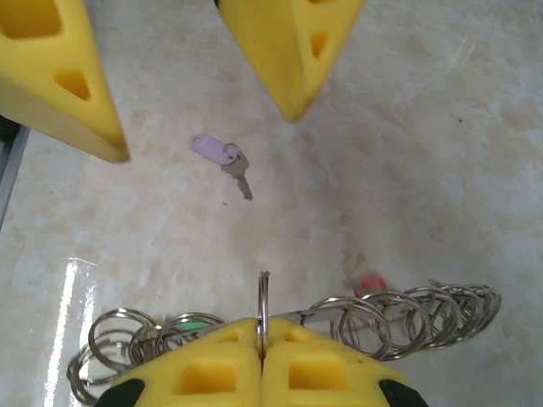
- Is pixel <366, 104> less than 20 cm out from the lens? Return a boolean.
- false
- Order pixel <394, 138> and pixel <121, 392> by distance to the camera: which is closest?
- Pixel <121, 392>, it seems.
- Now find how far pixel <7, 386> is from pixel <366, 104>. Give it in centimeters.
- Approximately 38.8 cm.
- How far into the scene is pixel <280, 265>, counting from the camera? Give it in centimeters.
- Looks like 29.0 cm.
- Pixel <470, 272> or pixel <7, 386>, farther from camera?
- Pixel <470, 272> is further.
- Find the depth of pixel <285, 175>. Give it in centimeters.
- I'd say 33.9 cm.
